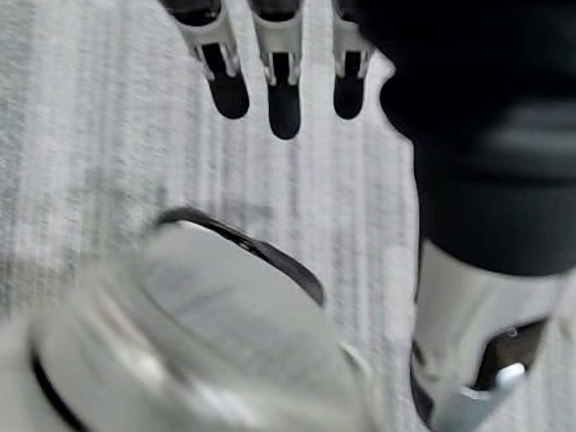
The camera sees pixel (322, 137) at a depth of 44.3 centimetres.
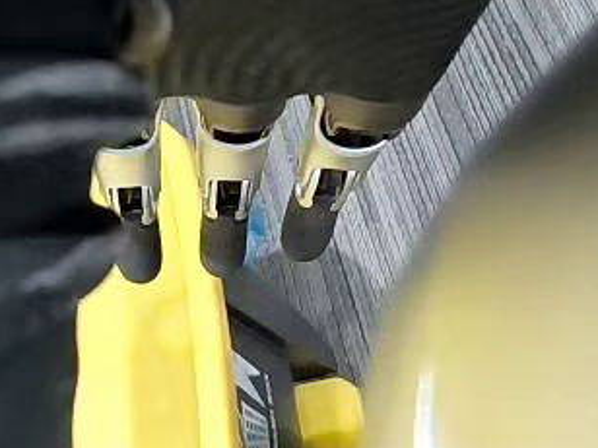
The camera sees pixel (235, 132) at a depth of 13.6 centimetres.
